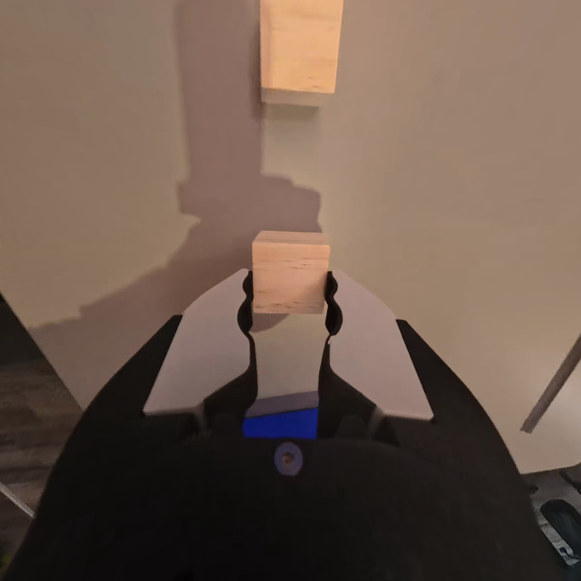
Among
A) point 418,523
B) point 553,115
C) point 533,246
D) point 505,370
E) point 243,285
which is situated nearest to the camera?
point 418,523

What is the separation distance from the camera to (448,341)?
27.3cm

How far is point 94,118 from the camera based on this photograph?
0.503ft

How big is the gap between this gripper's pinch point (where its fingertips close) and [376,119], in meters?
0.127

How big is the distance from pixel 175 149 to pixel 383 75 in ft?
0.475

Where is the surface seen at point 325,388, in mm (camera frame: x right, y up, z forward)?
(11, -30, 75)

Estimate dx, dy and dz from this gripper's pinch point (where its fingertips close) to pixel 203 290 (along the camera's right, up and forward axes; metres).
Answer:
(-0.077, -0.010, 0.072)

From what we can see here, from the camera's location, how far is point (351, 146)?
17.5cm

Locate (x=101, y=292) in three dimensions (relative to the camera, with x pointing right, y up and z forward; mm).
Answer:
(-160, -2, 206)

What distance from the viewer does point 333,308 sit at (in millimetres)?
104

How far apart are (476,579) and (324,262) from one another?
0.343ft

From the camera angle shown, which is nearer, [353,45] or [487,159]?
[353,45]

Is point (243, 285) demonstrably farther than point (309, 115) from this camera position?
No

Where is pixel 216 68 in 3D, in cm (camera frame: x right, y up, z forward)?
(-4.5, 13.5, 14.8)

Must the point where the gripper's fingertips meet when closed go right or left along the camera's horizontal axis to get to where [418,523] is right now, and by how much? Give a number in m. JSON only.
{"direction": "right", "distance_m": 0.022}

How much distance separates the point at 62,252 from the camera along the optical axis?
18.8 cm

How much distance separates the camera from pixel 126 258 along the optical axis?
0.196m

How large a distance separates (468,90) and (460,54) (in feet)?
0.071

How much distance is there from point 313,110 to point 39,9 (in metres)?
0.155

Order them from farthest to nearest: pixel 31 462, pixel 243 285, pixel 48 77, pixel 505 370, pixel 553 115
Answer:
pixel 31 462 > pixel 505 370 > pixel 553 115 > pixel 48 77 > pixel 243 285

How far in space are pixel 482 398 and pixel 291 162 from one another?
38.4 cm

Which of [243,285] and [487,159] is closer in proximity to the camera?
[243,285]

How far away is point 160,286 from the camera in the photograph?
21.0 cm

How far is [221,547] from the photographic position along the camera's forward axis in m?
0.038

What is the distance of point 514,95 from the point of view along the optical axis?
0.557ft

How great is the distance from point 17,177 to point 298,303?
207mm

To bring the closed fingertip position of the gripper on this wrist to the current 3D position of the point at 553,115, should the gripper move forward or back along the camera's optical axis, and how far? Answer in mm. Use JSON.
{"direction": "forward", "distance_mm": 35}
